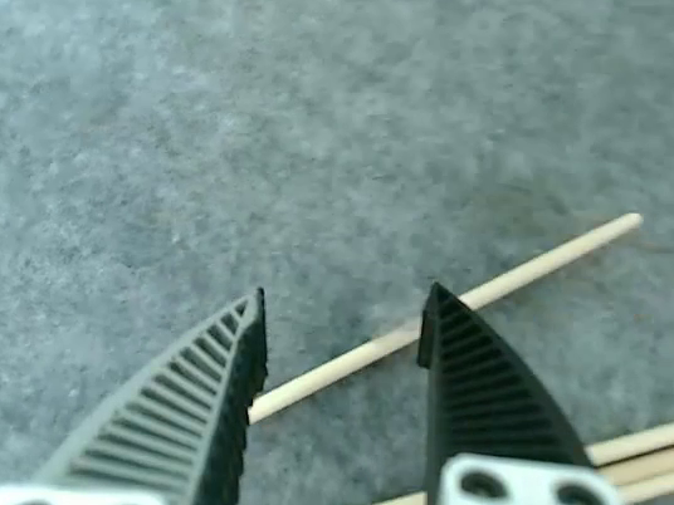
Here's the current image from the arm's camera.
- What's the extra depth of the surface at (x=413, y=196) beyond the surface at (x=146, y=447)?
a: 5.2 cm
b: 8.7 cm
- b: 8.7 cm
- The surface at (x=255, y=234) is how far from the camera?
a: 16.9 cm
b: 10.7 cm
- a: 16.9 cm
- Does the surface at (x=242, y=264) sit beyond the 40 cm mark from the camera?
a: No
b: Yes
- a: No
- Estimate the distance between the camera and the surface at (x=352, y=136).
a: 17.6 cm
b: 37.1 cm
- a: 17.6 cm
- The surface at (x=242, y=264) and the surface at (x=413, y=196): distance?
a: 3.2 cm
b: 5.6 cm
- b: 5.6 cm
